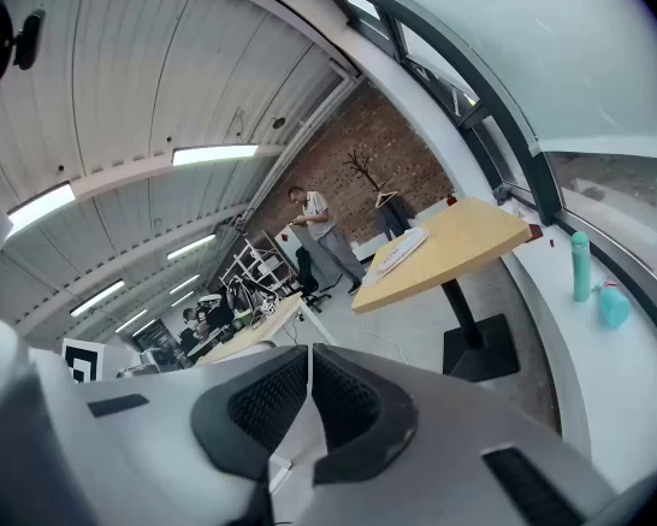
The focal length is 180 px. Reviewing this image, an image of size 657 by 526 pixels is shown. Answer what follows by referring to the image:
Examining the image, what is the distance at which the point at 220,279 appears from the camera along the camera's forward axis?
492.5 cm

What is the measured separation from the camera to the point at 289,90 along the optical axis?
1887 millimetres

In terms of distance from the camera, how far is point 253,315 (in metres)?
1.285

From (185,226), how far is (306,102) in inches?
127.97

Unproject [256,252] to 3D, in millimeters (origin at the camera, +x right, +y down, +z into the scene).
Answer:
(-1689, -252, 4098)

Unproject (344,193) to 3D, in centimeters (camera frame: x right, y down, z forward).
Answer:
(30.2, -124.2, 313.1)

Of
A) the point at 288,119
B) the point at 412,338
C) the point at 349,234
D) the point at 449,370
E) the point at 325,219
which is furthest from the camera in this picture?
the point at 349,234

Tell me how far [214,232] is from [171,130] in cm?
318.6

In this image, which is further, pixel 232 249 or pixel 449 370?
pixel 232 249

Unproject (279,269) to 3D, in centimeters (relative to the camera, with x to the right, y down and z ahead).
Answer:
(-128.7, 16.5, 471.0)

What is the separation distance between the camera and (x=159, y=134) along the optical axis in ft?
3.756

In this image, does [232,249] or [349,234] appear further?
[232,249]

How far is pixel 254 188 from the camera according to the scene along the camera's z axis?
12.944 feet

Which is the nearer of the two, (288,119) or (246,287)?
(246,287)

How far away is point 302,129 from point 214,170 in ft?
5.057

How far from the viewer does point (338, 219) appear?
11.297ft

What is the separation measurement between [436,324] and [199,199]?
3.790m

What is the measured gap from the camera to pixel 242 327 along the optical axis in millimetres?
1430

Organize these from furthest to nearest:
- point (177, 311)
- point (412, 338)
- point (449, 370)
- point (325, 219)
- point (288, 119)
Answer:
point (177, 311) → point (288, 119) → point (325, 219) → point (412, 338) → point (449, 370)

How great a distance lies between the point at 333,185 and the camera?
3.147 m

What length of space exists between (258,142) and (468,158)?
291.5cm

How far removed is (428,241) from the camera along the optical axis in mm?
707

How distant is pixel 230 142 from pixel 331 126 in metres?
1.652
